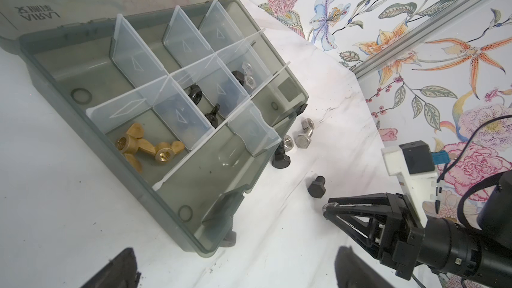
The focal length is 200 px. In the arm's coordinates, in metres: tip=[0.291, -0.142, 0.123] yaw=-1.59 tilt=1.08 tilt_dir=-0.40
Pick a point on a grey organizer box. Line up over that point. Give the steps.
Grey organizer box: pixel (136, 59)
Spot straight below the gripper: (158, 262)
Offset right in the picture ≈ -0.061 m
Offset up in the picture ≈ 0.159 m
Picture right, in the arm's axes = (cos(yaw), sin(yaw)) = (cos(-1.59), sin(-1.59)) = (-0.019, -1.000)
Picture up, in the arm's axes = (-sin(yaw), cos(yaw)) = (1.000, -0.019)
Move = offset right × picture right + offset up × picture up = -0.061 × (-0.019, -1.000) + 0.159 × (1.000, -0.019) = (0.160, 0.058) m
Target = tip + move = (0.291, -0.142) + (0.160, 0.058) = (0.451, -0.084) m
Distance to move = √(0.160² + 0.058²) = 0.170 m
Lined up to begin with (within 0.02 m)? 0.170 ≥ 0.02, so no
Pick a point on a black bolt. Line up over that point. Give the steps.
Black bolt: pixel (317, 189)
Spot straight below the gripper: (158, 262)
Offset right in the picture ≈ 0.230 m
Offset up in the picture ≈ 0.094 m
Picture right, in the arm's axes = (cos(yaw), sin(yaw)) = (cos(-1.59), sin(-1.59)) = (-0.019, -1.000)
Picture up, in the arm's axes = (-sin(yaw), cos(yaw)) = (1.000, -0.019)
Move = offset right × picture right + offset up × picture up = 0.230 × (-0.019, -1.000) + 0.094 × (1.000, -0.019) = (0.090, -0.232) m
Target = tip + move = (0.291, -0.142) + (0.090, -0.232) = (0.381, -0.374) m
Distance to move = √(0.090² + (-0.232)²) = 0.249 m
Lined up to begin with (within 0.02 m)? 0.249 ≥ 0.02, so no
